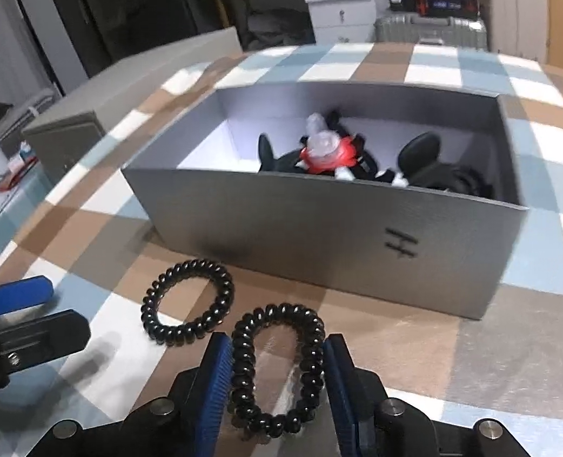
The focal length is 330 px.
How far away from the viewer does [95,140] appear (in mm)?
432

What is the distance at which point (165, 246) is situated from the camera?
205 mm

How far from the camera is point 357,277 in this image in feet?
0.458

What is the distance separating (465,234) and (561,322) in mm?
78

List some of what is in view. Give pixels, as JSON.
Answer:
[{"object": "black coil hair tie", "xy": [275, 371]}]

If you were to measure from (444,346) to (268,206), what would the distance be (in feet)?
0.304

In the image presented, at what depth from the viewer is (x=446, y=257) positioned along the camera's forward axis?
11.1 cm

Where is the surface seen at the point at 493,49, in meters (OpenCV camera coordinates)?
(0.940, -0.828, 1.112)

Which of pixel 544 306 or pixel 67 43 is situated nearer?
pixel 544 306

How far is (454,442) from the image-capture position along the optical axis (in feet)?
0.197

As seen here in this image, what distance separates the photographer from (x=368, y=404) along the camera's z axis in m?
0.074

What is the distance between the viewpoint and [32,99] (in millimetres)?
1343

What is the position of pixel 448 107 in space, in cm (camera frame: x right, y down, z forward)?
(9.0, -6.8, 15.7)

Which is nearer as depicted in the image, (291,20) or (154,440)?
(154,440)

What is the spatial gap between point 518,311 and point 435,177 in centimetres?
7.6

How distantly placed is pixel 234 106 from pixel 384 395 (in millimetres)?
199

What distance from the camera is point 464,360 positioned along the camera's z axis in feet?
0.371

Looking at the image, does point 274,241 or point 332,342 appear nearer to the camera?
point 332,342
